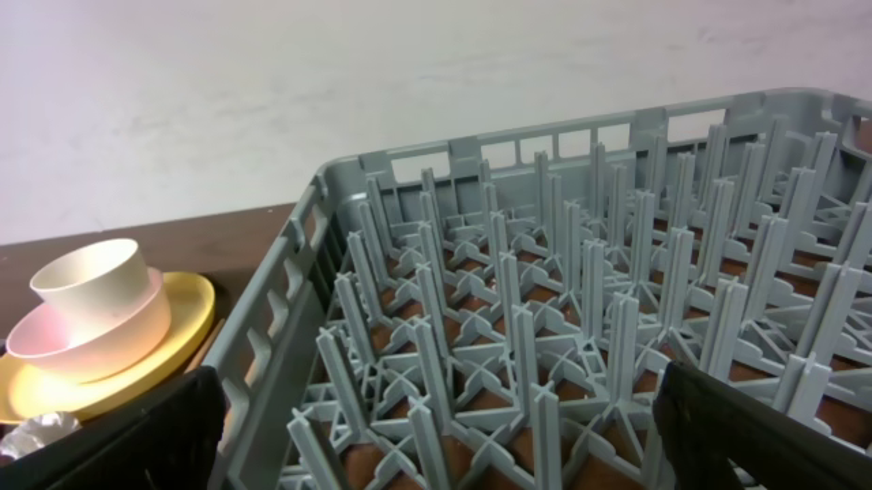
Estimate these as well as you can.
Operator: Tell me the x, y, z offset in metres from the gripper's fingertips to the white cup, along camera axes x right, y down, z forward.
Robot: [-0.260, -0.004, 0.240]
